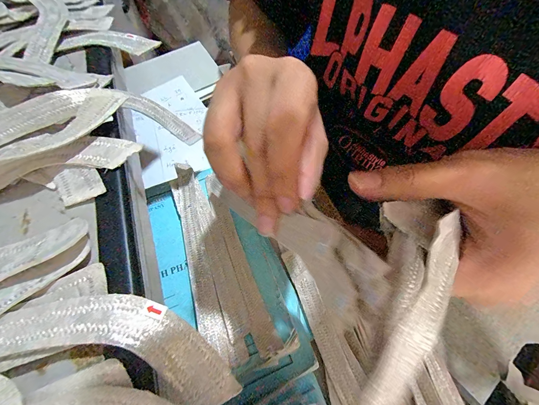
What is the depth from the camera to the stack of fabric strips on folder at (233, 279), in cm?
24.4
